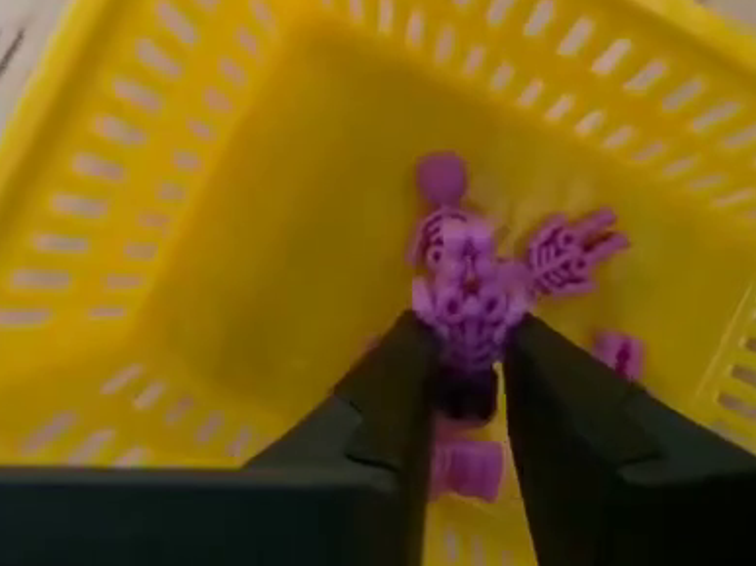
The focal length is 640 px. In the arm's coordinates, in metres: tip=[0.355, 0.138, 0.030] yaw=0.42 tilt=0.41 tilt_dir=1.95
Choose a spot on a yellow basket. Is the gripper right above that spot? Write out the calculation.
Yellow basket: pixel (327, 26)
Spot straight below the gripper: (474, 345)
Error right in the picture ≈ -0.029 m
Error up in the picture ≈ 0.069 m
Picture right, in the arm's axes = (cos(yaw), sin(yaw)) = (cos(0.42), sin(0.42)) = (0.913, 0.408)
Picture up, in the arm's axes = (-sin(yaw), cos(yaw)) = (-0.408, 0.913)
Move = error right · picture right + error up · picture up = -0.029 · (0.913, 0.408) + 0.069 · (-0.408, 0.913) = (-0.055, 0.051) m
Goal = tip + move = (0.355, 0.138) + (-0.055, 0.051) = (0.300, 0.189) m
Distance to move = √((-0.055)² + 0.051²) = 0.075 m
Lined up (within 0.02 m)? 0.075 ≥ 0.02, so no
